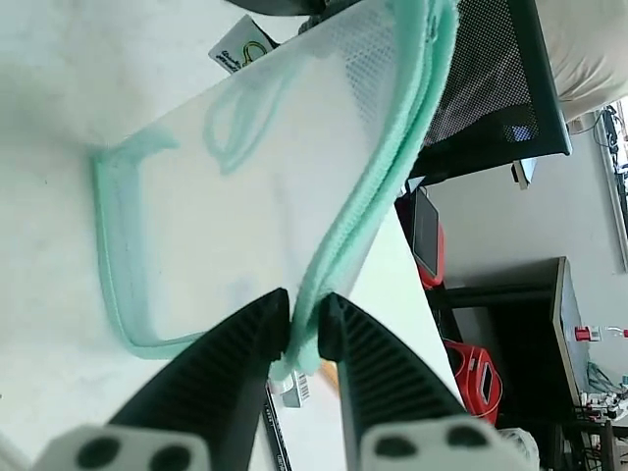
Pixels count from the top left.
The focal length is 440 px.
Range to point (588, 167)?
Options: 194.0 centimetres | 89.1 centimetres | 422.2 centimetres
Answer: 194.0 centimetres
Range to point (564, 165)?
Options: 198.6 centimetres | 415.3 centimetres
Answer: 198.6 centimetres
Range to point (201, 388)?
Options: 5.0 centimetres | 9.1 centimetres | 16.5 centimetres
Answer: 9.1 centimetres
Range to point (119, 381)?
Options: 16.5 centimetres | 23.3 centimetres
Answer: 23.3 centimetres
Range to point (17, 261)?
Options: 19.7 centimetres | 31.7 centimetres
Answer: 19.7 centimetres
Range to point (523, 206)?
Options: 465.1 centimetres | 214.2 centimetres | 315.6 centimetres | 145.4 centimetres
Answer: 214.2 centimetres
